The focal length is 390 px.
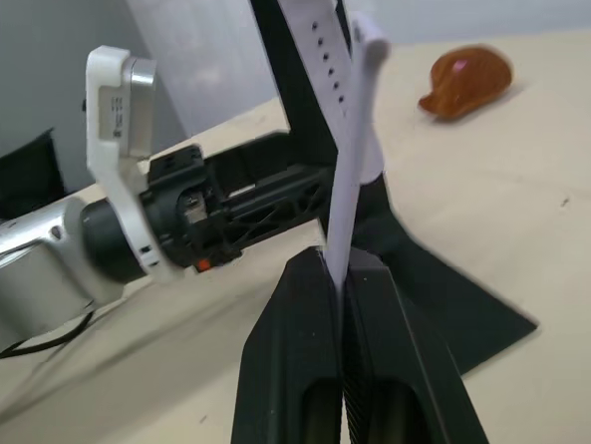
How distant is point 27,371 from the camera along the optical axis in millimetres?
265

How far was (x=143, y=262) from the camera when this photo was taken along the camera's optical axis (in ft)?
0.583

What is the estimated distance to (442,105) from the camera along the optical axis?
0.394 m

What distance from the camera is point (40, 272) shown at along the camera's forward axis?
17.6 cm

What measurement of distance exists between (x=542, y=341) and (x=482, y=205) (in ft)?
0.380

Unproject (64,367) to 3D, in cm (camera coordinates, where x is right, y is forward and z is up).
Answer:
(-15.4, 25.7, -9.7)

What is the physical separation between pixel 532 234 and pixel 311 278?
0.206 m

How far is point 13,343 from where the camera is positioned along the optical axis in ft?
0.622

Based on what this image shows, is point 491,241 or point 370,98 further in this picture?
point 491,241

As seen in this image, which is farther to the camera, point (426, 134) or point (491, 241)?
point (426, 134)

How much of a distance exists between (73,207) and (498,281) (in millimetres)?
218

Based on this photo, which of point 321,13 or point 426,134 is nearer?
point 321,13

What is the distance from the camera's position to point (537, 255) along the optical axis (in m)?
0.214

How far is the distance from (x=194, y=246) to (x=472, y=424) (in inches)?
5.51

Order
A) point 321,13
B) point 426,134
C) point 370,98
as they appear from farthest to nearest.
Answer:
point 426,134
point 321,13
point 370,98

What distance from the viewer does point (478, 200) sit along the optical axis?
0.272 m

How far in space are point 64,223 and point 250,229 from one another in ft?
0.280

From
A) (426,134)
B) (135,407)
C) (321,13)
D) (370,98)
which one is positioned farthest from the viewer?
(426,134)

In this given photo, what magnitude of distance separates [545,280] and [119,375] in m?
0.243

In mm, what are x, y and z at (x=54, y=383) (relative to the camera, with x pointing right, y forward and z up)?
(-154, 247, -103)

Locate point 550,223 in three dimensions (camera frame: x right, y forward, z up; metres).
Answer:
(0.150, 0.232, -0.001)

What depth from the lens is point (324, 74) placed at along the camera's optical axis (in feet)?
0.521

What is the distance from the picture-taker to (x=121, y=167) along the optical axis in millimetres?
165
